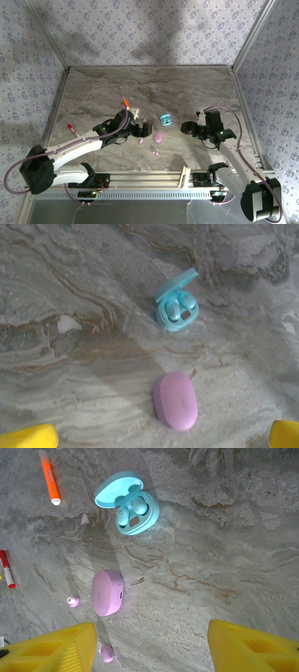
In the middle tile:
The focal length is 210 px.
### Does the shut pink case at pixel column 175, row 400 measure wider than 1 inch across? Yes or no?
Yes.

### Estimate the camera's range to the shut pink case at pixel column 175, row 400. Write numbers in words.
Eight inches.

